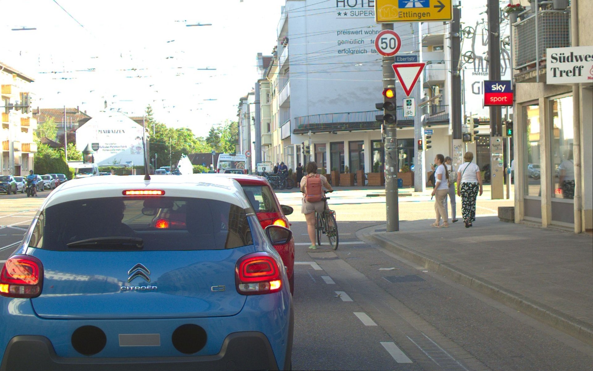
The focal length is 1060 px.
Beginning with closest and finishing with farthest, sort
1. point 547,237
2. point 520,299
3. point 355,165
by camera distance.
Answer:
point 520,299 → point 547,237 → point 355,165

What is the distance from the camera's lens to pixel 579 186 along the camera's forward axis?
23109mm

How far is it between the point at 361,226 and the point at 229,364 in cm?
2089

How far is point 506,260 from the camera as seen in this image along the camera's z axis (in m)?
15.3

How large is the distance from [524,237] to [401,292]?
6.69m

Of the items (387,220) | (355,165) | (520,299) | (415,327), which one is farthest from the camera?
(355,165)

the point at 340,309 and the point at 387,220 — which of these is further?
the point at 387,220

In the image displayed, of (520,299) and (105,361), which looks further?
(520,299)

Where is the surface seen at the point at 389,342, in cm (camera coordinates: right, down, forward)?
(85, 143, 952)

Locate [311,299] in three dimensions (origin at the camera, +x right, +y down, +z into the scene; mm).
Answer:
(197, 1380, 12536)

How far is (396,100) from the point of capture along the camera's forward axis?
244 ft

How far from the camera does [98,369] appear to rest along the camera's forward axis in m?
5.48

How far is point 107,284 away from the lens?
18.3ft

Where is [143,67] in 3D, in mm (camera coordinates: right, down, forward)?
(-5790, -4341, 40649)

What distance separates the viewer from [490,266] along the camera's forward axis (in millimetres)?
14594

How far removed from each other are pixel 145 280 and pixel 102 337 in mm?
365

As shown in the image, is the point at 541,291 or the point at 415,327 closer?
the point at 415,327

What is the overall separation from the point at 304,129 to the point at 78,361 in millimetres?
68626

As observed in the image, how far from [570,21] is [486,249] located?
483cm

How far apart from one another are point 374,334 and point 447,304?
1.99 m

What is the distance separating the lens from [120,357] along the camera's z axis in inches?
217

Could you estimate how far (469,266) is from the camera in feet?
48.4

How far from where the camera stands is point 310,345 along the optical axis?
9.29m
